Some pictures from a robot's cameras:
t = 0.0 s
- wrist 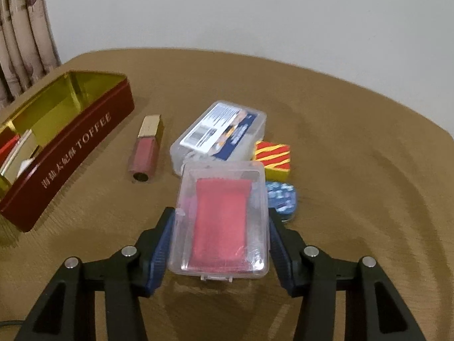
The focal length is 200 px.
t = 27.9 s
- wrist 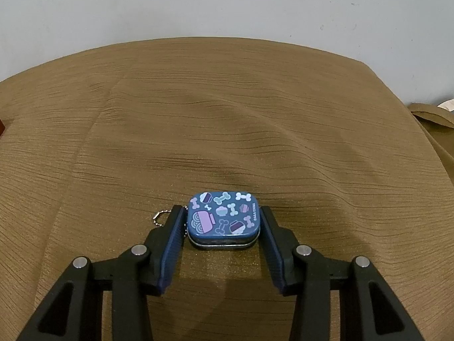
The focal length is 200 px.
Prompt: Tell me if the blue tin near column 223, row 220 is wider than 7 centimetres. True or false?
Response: False.

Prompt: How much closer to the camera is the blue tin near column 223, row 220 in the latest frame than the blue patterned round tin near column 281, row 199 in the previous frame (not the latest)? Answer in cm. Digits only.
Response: 4.1

